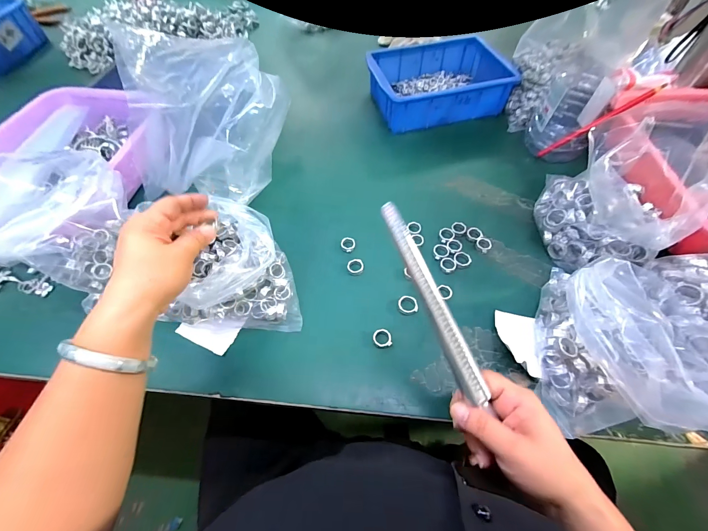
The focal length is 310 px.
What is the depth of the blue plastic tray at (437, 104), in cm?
59.8
